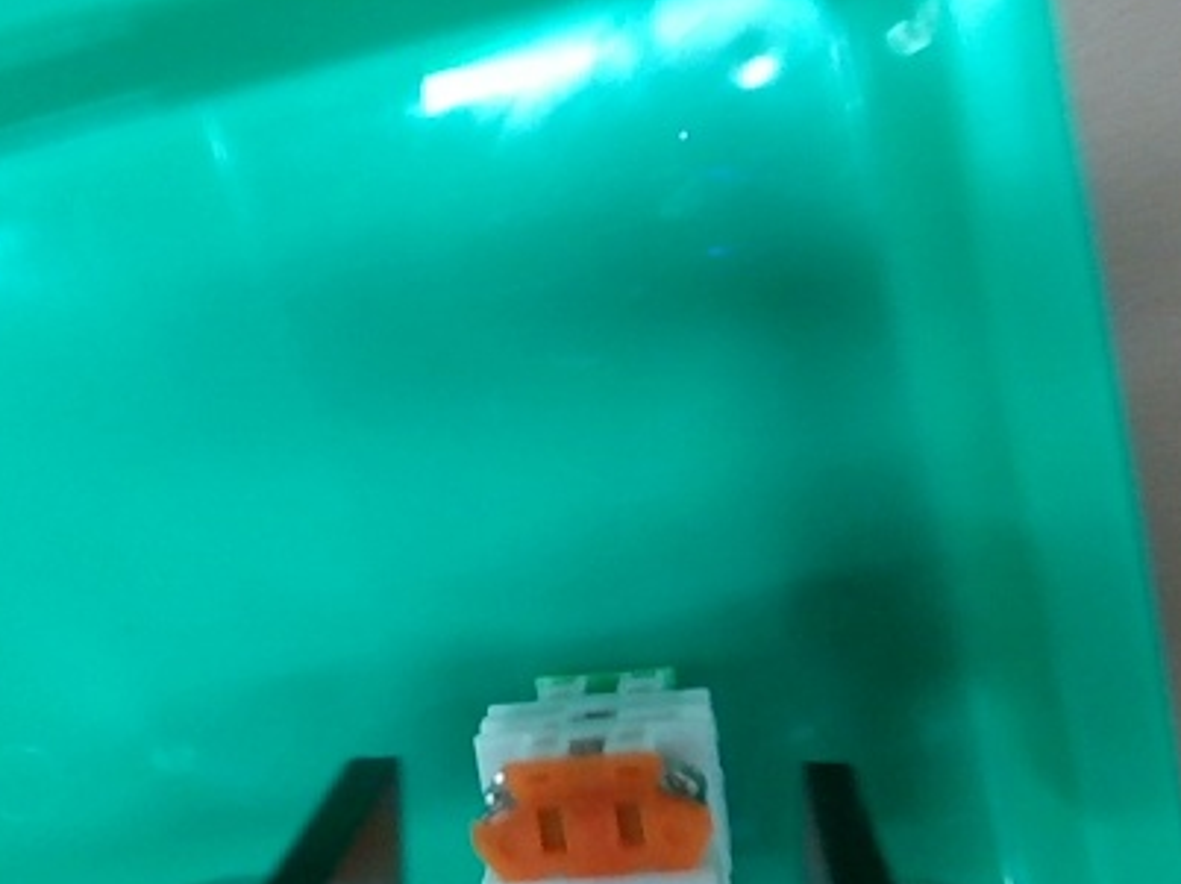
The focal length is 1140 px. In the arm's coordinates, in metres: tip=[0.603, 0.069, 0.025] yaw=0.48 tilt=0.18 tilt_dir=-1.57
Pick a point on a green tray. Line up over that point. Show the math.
Green tray: at (330, 286)
Where the gripper would land: (598, 818)
Error right in the image ≈ -0.046 m
Error up in the image ≈ 0.072 m
Image right, in the arm's axes = (cos(yaw), sin(yaw)) = (cos(0.48), sin(0.48)) = (0.887, 0.462)
Image up, in the arm's axes = (-sin(yaw), cos(yaw)) = (-0.462, 0.887)
Move = error right × image right + error up × image up = -0.046 × (0.887, 0.462) + 0.072 × (-0.462, 0.887) = (-0.074, 0.043) m
Goal = tip + move = (0.603, 0.069) + (-0.074, 0.043) = (0.529, 0.112) m
Length of the move = √((-0.074)² + 0.043²) = 0.086 m
Lined up before moving (within 0.02 m)? 0.086 ≥ 0.02, so no
